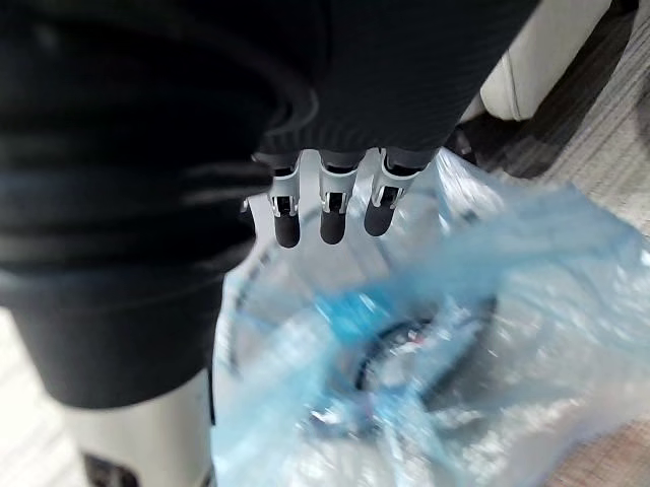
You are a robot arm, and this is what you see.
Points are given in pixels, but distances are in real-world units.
**Question:** distance between the spot at pixel (72, 285) and the spot at pixel (405, 89)?
**Answer:** 6.7 centimeters

**Question:** Between the spot at pixel (472, 140) and the spot at pixel (565, 47), which is at greater depth?
**Answer:** the spot at pixel (472, 140)

**Question:** What depth would a depth sensor at the camera report for the spot at pixel (191, 438)?
**Answer:** 6.8 centimeters

**Question:** Estimate how far from the lens the spot at pixel (72, 285) is.
**Answer:** 4.5 centimeters

**Question:** which one is more distant the spot at pixel (405, 89) or the spot at pixel (526, 76)
**Answer:** the spot at pixel (526, 76)

**Question:** Can you tell how far the spot at pixel (517, 92) is from the camera?
**Answer:** 37.6 centimeters

**Question:** What's the straight distance from the spot at pixel (526, 76) over to the spot at pixel (191, 438)?
**Answer:** 48.3 centimeters

**Question:** What is the true 3D distance from the spot at pixel (565, 47) to the spot at pixel (472, 140)?
**Answer:** 15.8 centimeters

